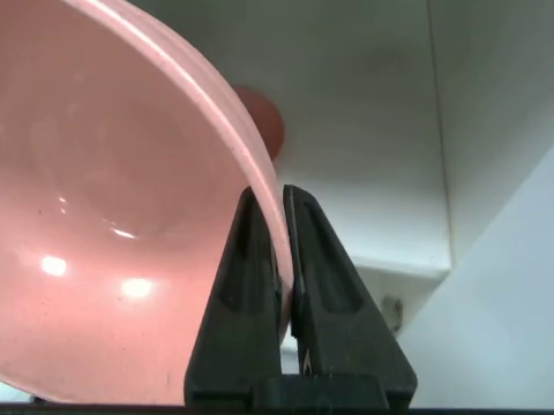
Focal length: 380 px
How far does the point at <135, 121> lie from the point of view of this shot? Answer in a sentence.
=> The depth of the point at <135, 121> is 12.7 cm.
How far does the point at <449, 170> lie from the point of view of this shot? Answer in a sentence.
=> The depth of the point at <449, 170> is 36.9 cm.
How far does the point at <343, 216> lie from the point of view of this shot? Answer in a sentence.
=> The depth of the point at <343, 216> is 36.7 cm.
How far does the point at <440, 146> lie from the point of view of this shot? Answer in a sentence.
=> The depth of the point at <440, 146> is 40.3 cm.
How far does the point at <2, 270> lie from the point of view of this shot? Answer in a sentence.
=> The depth of the point at <2, 270> is 13.8 cm.
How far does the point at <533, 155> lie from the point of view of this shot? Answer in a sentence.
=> The depth of the point at <533, 155> is 22.5 cm.
